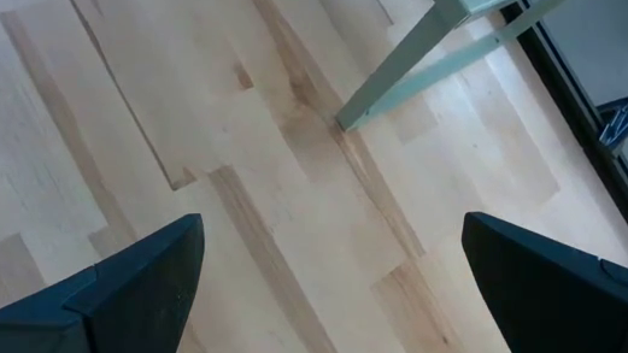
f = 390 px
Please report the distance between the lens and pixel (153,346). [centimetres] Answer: around 7.8 centimetres
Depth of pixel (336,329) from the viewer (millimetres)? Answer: around 277 millimetres
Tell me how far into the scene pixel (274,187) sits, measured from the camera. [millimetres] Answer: around 282 millimetres
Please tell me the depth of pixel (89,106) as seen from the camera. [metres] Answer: around 0.252 metres
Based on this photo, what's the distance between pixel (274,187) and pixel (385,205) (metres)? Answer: around 0.089 metres
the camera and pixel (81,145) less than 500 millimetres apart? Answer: yes
